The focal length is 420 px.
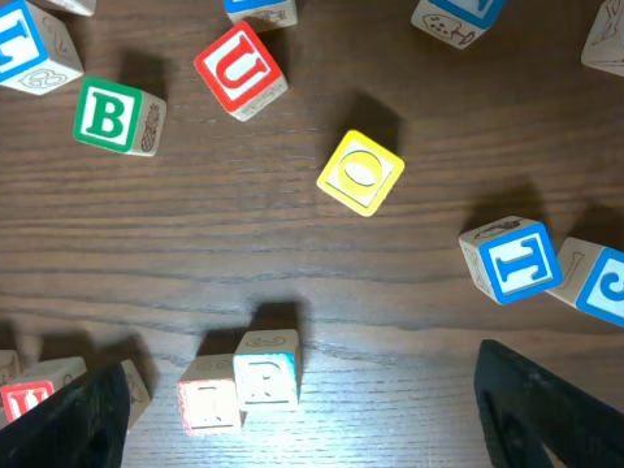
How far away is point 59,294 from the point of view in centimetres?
23.5

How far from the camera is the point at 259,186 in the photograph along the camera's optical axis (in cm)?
22.2

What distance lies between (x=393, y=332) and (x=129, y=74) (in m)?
0.196

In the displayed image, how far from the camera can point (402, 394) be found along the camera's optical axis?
23.5 cm

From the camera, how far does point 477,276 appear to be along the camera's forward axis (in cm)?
21.1

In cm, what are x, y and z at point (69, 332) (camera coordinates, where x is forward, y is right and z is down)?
(23.8, -14.1, 5.7)

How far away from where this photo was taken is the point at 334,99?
0.214 metres

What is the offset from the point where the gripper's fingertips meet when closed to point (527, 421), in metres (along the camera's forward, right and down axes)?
(-0.017, 0.044, 0.000)

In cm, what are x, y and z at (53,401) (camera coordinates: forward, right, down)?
(7.1, -4.5, 2.9)

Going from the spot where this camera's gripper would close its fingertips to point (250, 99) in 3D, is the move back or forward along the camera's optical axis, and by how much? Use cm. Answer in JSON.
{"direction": "forward", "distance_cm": 9.2}

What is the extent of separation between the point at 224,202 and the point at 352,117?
80mm

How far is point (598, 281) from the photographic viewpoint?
19.1 centimetres

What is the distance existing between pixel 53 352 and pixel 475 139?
0.861 feet

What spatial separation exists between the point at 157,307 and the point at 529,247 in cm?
19.1

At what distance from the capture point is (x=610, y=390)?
0.229m

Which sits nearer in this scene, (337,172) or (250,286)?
(337,172)

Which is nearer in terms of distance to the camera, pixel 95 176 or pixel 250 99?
pixel 250 99

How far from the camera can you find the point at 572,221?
0.715 ft

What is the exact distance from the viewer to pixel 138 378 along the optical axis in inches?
9.36

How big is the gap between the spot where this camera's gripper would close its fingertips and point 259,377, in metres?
0.117

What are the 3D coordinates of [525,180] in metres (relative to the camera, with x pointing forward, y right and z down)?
(0.216, 0.107, -0.027)

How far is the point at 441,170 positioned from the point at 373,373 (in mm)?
114

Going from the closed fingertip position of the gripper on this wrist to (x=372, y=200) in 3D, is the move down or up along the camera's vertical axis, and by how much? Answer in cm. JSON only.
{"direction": "up", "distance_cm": 4.9}

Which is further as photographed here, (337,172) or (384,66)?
(384,66)
